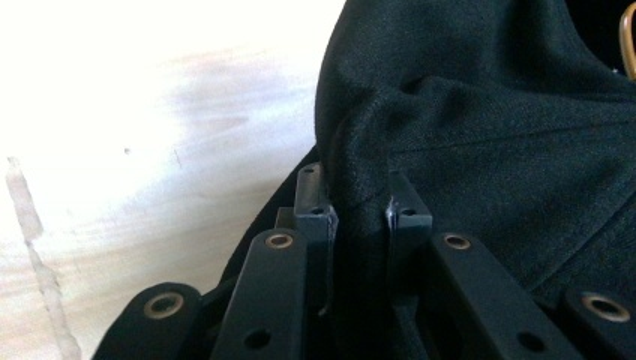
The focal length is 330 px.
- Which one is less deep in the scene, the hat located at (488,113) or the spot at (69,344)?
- The hat located at (488,113).
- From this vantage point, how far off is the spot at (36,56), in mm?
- Roughly 222 mm.
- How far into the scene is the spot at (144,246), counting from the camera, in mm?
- Roughly 221 mm.
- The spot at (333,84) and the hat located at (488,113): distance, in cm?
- Roughly 9.5 cm.
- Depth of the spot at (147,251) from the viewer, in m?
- Roughly 0.221 m.
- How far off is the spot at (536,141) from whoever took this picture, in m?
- Roughly 0.167 m.
